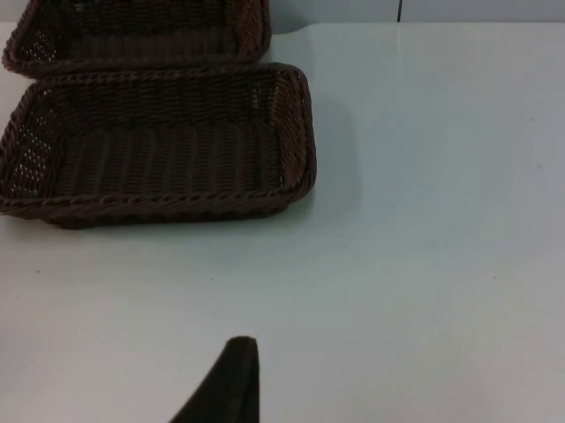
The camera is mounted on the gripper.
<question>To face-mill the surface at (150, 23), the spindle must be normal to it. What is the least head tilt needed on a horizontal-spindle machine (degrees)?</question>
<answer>about 13 degrees</answer>
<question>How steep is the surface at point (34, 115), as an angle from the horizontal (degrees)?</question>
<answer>about 70 degrees</answer>
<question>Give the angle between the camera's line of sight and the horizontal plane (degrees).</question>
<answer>about 48 degrees</answer>
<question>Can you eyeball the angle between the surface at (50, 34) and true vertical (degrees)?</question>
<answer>about 14 degrees</answer>
